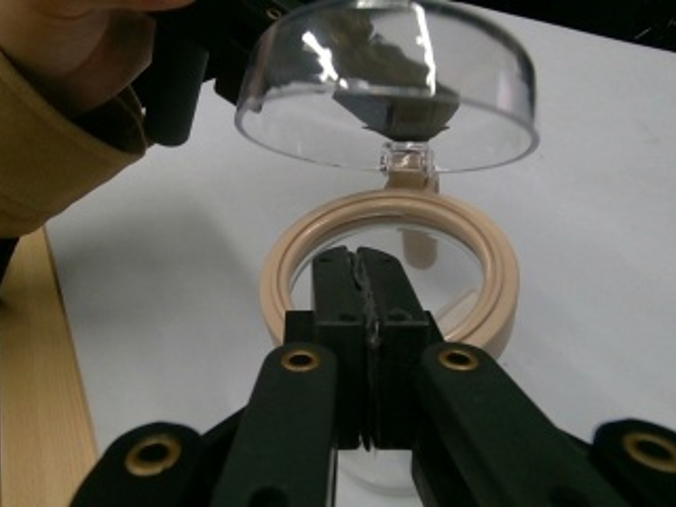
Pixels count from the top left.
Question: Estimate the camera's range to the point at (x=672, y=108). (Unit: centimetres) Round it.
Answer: About 34cm.

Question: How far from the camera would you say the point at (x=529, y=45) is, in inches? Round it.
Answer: About 17in.

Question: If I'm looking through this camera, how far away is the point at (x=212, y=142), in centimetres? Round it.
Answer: About 39cm.

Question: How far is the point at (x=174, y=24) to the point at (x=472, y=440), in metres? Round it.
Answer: About 0.16m.

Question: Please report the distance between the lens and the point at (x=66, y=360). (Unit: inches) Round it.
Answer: About 10in.

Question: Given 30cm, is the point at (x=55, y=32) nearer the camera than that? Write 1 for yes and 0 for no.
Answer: 1

